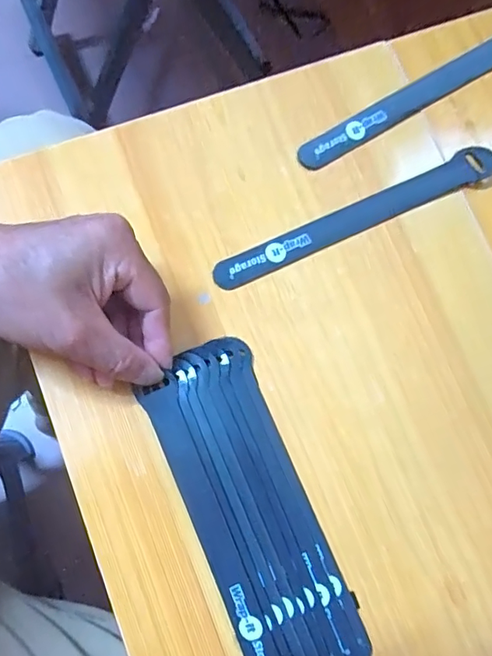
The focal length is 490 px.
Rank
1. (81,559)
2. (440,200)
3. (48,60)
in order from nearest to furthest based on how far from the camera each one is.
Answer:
(440,200) < (81,559) < (48,60)

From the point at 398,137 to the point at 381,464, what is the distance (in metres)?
0.224

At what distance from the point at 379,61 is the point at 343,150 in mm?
70

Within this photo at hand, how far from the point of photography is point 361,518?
27.5 centimetres

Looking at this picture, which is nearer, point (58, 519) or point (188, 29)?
point (58, 519)

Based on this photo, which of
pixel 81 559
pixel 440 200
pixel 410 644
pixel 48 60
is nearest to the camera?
pixel 410 644

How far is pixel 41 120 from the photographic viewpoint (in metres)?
0.398

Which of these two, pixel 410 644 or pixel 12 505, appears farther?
pixel 12 505

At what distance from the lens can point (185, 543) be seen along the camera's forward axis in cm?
27.0

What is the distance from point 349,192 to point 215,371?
152mm

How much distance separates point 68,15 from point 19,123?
27.80 inches

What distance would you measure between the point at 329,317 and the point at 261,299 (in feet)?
0.143

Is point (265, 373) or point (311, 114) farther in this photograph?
point (311, 114)

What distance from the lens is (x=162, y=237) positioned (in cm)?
32.5

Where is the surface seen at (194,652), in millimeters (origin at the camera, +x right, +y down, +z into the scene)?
(-28, 179, 244)

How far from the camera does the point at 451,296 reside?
317 millimetres

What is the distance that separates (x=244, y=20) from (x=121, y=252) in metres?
0.976

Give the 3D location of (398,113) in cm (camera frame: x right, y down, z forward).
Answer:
(10.2, -14.2, 36.8)

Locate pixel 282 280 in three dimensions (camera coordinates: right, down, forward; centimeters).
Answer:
(2.3, -2.8, 32.2)

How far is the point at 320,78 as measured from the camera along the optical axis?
0.370 meters

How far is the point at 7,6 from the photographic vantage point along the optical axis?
3.025 feet

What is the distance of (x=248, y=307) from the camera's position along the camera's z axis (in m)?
0.311

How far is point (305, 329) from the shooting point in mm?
310
